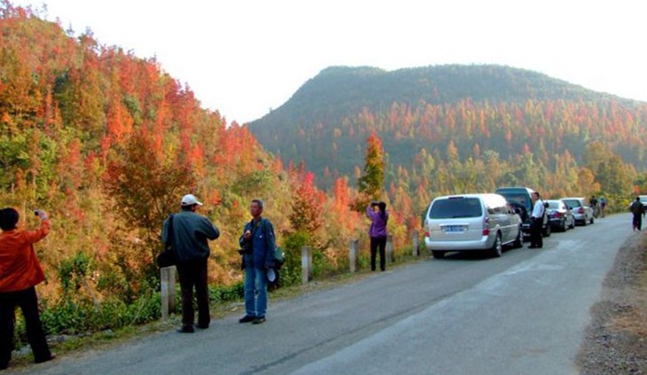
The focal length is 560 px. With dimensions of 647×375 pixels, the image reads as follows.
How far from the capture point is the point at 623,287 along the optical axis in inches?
445

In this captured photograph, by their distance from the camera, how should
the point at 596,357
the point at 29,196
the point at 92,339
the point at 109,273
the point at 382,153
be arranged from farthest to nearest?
the point at 29,196
the point at 382,153
the point at 109,273
the point at 92,339
the point at 596,357

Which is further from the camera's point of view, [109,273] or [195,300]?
[109,273]

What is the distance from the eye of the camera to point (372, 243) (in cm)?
1543

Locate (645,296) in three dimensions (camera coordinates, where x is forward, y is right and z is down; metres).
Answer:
(10.33, 5.85, 1.98)

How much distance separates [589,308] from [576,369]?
358 cm

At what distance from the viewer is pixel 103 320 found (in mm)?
9200

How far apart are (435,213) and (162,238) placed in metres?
11.0

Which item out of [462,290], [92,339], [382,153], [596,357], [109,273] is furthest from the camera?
[382,153]

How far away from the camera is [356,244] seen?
1617cm

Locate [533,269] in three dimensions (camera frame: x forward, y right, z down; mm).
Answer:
(13811, 5105, 2009)

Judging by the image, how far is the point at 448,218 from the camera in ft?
56.2

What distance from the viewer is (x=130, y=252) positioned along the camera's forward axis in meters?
23.0

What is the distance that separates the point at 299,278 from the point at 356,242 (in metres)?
2.16

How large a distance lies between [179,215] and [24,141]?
7060 centimetres

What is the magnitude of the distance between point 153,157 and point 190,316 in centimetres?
1705

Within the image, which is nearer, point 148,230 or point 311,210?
point 148,230

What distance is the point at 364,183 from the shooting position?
172 feet

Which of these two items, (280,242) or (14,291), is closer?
(14,291)

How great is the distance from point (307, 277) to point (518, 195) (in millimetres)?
12099

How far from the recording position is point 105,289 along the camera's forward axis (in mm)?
18870

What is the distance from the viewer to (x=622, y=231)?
2701 cm

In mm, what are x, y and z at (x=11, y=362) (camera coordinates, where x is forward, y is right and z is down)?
(6655, -3741, 2091)
